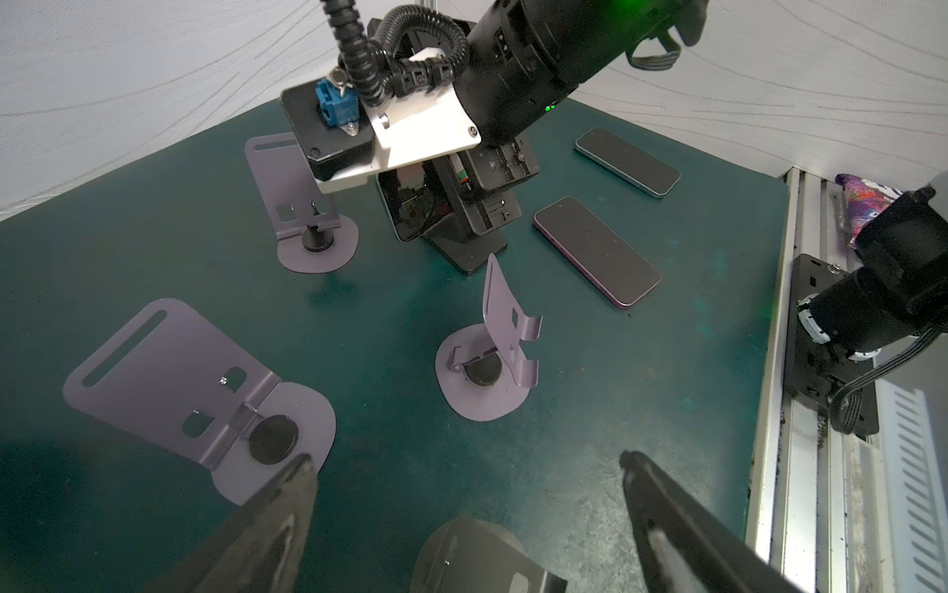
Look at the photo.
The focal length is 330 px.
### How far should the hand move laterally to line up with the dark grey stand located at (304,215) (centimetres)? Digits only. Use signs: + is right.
-15.0

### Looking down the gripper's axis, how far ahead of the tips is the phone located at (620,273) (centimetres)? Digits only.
27.0

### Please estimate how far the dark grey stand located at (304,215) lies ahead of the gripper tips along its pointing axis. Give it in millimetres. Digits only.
248

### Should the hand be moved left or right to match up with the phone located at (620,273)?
right

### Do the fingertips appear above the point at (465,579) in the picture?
yes

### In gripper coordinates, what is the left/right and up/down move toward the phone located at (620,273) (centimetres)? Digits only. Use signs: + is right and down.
17.3, 6.6

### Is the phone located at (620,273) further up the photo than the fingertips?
yes

